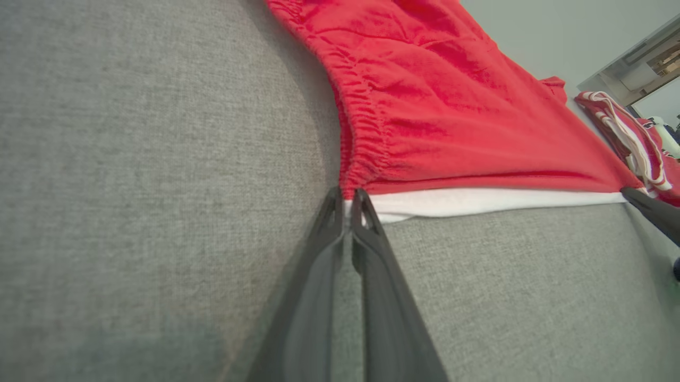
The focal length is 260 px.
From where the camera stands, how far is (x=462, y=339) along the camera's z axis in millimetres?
96

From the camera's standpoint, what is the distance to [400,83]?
139 mm

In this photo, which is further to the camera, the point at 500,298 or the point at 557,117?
the point at 557,117

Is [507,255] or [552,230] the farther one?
[552,230]

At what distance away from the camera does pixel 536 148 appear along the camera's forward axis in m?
0.178

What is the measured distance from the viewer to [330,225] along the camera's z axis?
0.273ft

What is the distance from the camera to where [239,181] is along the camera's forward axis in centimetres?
8.6

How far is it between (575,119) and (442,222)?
0.220 metres

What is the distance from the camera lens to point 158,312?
6.3 cm

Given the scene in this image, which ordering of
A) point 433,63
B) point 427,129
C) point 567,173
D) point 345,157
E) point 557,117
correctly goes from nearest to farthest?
point 345,157, point 427,129, point 433,63, point 567,173, point 557,117

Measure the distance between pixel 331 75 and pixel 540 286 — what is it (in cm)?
14.6

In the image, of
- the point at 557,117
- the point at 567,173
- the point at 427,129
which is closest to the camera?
the point at 427,129

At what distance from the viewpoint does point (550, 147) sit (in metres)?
0.189

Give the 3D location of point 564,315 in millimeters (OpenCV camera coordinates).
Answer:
(116, 68, 127)

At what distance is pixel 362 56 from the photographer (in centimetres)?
13.6

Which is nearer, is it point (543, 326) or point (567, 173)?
point (543, 326)

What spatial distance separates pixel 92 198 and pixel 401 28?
0.179 metres

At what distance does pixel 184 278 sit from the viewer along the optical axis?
0.224 ft

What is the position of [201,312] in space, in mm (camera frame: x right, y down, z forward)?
(-36, 34, 67)

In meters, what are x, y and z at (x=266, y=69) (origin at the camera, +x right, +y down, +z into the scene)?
(-0.032, -0.050, 0.113)

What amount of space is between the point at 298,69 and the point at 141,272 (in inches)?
4.01

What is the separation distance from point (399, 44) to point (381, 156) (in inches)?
3.34

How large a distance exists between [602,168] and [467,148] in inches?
7.52
